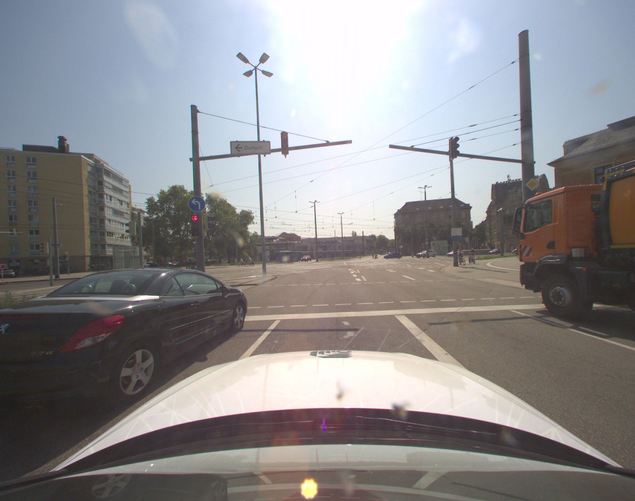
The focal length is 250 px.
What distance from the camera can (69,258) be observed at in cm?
5078

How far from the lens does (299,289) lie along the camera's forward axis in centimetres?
1158

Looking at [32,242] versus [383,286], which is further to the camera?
[32,242]

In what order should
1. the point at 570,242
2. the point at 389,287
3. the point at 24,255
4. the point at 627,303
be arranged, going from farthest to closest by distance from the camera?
the point at 24,255 > the point at 389,287 > the point at 627,303 > the point at 570,242

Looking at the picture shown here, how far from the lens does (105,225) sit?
185 feet

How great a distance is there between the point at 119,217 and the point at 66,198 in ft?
39.3

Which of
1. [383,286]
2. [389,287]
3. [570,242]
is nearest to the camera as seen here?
[570,242]

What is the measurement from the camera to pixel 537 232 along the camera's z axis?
20.6 feet

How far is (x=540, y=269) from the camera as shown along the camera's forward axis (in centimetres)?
625

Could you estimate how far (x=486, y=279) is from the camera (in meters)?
13.6

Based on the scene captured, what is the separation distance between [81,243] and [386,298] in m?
64.5

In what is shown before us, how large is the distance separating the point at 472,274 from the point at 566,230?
12241 mm

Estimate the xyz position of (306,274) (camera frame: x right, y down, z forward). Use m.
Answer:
(-0.91, 1.94, 20.60)

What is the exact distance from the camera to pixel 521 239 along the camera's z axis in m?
6.84

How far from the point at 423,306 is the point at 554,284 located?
9.99 feet

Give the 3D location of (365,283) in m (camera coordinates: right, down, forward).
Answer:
(2.60, 1.79, 13.65)

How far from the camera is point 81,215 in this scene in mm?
51463

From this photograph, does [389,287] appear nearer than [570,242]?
No

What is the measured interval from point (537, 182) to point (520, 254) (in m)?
5.78

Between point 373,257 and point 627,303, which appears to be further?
point 373,257

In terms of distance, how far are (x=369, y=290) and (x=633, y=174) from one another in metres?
8.08

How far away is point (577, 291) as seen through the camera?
5.15 metres

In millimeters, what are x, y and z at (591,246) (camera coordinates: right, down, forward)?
(6171, -88, 5458)
